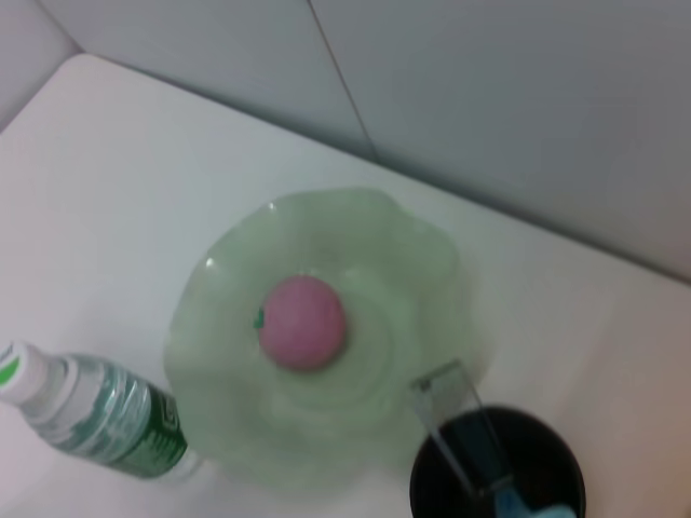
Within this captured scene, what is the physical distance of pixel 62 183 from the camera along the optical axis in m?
0.665

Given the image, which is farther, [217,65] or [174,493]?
[217,65]

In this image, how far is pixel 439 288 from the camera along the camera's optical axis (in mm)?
442

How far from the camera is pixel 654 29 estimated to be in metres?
0.301

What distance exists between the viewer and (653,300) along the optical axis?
0.440m

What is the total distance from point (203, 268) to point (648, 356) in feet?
1.038

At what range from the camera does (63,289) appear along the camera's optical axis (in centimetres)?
59.7

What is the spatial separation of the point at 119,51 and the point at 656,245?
0.563 metres

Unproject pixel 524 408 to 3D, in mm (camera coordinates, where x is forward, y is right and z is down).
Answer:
(432, 113, 97)

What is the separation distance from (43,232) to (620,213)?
51.8 centimetres

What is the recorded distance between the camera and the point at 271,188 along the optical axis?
0.583 metres

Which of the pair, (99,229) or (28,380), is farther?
(99,229)

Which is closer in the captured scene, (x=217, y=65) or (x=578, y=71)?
(x=578, y=71)

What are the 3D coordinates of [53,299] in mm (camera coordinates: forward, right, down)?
(596, -270, 35)

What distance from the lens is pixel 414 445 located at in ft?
1.445

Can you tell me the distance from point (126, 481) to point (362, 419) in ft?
0.604

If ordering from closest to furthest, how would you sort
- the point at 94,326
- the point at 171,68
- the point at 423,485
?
the point at 423,485, the point at 94,326, the point at 171,68

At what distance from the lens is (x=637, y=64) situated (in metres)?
0.323

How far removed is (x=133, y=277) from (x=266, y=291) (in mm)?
144

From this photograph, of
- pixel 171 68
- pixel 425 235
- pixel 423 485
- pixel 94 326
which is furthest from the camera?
pixel 171 68

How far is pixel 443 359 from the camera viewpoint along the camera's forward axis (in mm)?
426

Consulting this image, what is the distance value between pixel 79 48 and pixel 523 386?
0.633m

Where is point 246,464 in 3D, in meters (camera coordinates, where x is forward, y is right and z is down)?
(0.440, -0.071, 0.137)
